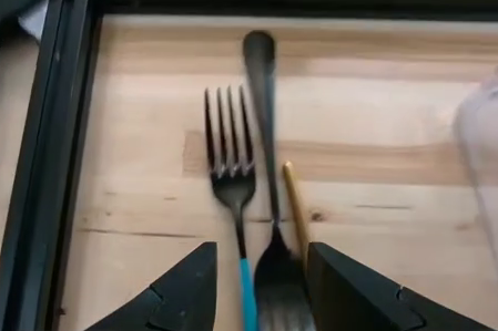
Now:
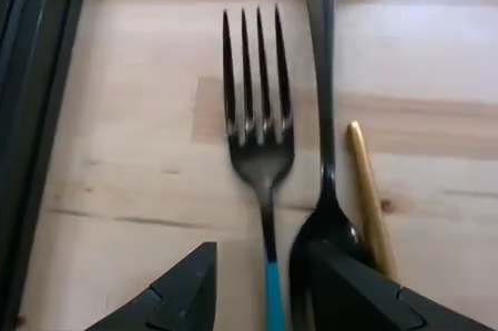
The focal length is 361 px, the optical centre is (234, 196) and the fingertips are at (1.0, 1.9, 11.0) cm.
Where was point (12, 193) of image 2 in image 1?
[56, 218]
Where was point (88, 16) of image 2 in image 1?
[99, 83]
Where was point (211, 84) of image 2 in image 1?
[194, 135]
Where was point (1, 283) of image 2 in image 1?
[51, 288]
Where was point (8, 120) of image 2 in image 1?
[52, 166]
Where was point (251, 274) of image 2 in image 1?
[229, 277]
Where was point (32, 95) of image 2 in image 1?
[66, 146]
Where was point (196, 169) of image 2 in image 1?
[188, 196]
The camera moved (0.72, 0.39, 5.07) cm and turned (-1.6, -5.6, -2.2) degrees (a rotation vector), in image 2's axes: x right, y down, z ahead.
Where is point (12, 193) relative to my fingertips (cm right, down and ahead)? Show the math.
Match in image 1: (56, 218)
Lens distortion: small
With the camera's turn undone = (56, 218) rotated by (1.6, 5.6, 2.2) degrees = (98, 201)
Disparity in x = 98 − 12 = 86 px
Pixels from centre = 98 − 234 = -136 px
Depth = (focal length × move right − pixels from centre × move ahead) / disparity = (361 × 0.72 − (-136) × 5.07) / 86 = (259.92 − (-689.52)) / 86 = 949.44 / 86 = 11.0 cm
Right of the camera = (x − centre x) × depth / focal length = (12 − 234) × 11.0 / 361 = -6.8 cm
Down from the camera = (y − centre y) × depth / focal length = (193 − 196) × 11.0 / 361 = -0.1 cm
From the fingertips = (right, down, depth) − fingertips = (-6.8, -0.1, 11.0) − (1.0, 1.9, 11.0) = (-7.8, -2.0, 0.0) cm
Between the fingers? no
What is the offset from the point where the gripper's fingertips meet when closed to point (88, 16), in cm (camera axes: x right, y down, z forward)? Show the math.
Match in image 1: (99, 83)
Lens distortion: small
With the camera's turn undone = (99, 83) rotated by (1.6, 5.6, 2.2) degrees = (141, 71)
Disparity in y = 71 − 16 = 55 px
Pixels from centre = 71 − 196 = -125 px
Depth = (focal length × move down − pixels from centre × move ahead) / disparity = (361 × 0.39 − (-125) × 5.07) / 55 = (140.79 − (-633.75)) / 55 = 774.54 / 55 = 14.1 cm
Right of the camera ≈ -5.8 cm
Down from the camera ≈ -7.2 cm
From the fingertips = (right, down, depth) − fingertips = (-5.8, -7.2, 14.1) − (1.0, 1.9, 11.0) = (-6.8, -9.1, 3.1) cm
Between the fingers? no
